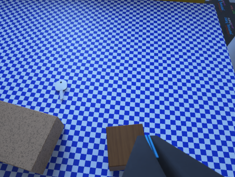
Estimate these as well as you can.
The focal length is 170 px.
### Which one is more in the foreground, the cube at (121, 144) or point (227, 94)?
the cube at (121, 144)

### What's the camera's distance to the box at (18, 136)?
10 in

### Give me the range from the camera to the key at (61, 87).
13 in

### How far is point (202, 138) from me, looking through this camera?
12 in

### What's the distance to point (82, 127) from the camera position?
12 in

### Distance of point (203, 37) from the lens?
16 in

